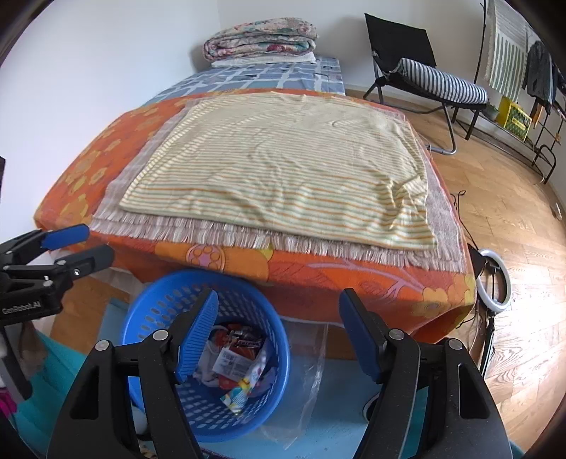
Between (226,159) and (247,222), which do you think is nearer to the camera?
(247,222)

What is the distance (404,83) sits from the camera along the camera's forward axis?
687mm

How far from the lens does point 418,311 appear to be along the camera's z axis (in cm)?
23.3

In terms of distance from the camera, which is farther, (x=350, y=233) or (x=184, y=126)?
(x=184, y=126)

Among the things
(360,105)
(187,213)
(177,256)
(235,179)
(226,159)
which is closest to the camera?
(177,256)

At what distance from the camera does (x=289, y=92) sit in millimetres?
580

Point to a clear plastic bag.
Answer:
[308, 381]

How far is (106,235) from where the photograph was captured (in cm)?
28.5

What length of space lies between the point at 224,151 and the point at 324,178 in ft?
0.612

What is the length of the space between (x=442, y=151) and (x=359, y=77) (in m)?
1.010

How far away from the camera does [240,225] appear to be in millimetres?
278

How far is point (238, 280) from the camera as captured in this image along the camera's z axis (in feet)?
0.937

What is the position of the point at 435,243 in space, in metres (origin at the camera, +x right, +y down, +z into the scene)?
(0.212, 0.011, 0.239)

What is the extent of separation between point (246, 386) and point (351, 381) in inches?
9.50

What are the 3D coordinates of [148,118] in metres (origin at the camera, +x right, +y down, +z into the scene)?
(-0.455, -0.406, 0.580)

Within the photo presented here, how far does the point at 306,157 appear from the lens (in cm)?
34.7

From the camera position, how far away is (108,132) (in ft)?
1.977

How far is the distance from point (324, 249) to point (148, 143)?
481 mm
